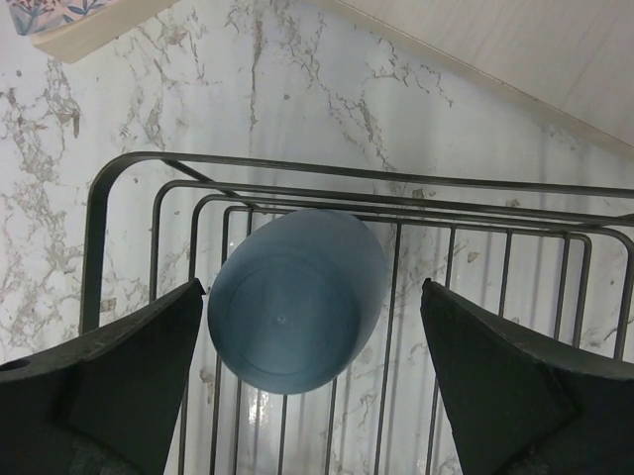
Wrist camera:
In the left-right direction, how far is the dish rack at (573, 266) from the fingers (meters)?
right by 0.157 m
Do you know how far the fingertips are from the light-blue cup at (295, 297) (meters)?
0.024 m
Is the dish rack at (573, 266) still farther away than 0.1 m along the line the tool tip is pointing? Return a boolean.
false
